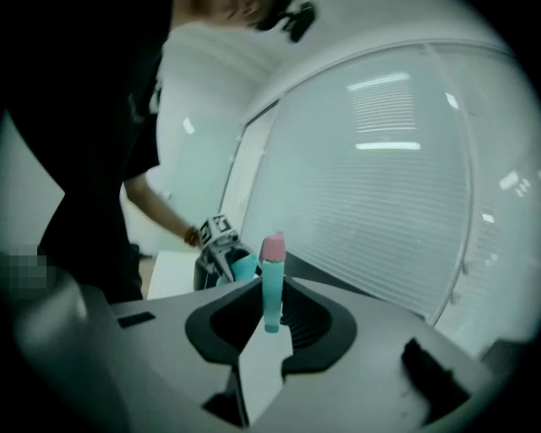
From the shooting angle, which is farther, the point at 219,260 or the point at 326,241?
the point at 326,241

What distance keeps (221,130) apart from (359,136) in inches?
86.55

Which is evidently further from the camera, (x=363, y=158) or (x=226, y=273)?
(x=363, y=158)

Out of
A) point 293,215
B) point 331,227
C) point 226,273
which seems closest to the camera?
point 226,273

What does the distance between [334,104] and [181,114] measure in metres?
2.318

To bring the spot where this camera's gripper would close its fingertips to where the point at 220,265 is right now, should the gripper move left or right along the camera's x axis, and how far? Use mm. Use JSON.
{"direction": "left", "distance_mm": 105}

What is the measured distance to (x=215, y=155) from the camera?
1854 mm

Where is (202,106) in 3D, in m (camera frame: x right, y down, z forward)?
(-1.206, -1.885, 1.650)

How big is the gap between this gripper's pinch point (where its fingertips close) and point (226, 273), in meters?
0.177

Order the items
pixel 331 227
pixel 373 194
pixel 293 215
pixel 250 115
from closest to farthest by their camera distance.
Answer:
pixel 373 194
pixel 331 227
pixel 293 215
pixel 250 115

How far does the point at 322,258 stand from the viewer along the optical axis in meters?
0.470

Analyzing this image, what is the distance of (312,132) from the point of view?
0.642 m

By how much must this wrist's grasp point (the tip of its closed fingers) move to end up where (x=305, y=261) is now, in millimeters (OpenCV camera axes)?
(152, 147, 416)

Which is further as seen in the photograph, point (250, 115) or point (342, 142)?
point (250, 115)

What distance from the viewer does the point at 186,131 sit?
1587 mm

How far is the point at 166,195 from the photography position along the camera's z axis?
1541 millimetres

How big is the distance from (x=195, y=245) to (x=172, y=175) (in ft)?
6.043

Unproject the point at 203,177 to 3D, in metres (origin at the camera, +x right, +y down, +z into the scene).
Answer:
(-1.058, -0.591, 1.783)

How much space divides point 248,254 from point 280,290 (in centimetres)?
23.9

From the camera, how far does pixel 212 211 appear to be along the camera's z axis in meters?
1.881

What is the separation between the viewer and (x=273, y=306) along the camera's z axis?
0.319 feet

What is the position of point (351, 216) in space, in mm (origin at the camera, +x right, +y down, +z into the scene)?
(287, 2, 419)

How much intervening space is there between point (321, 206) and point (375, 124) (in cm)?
42.7

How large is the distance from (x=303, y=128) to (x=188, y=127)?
6.510ft

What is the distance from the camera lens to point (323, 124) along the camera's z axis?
58.9cm

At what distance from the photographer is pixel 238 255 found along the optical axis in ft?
1.033

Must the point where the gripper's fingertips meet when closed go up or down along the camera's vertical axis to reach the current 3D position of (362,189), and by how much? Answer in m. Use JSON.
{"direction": "up", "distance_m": 0.146}
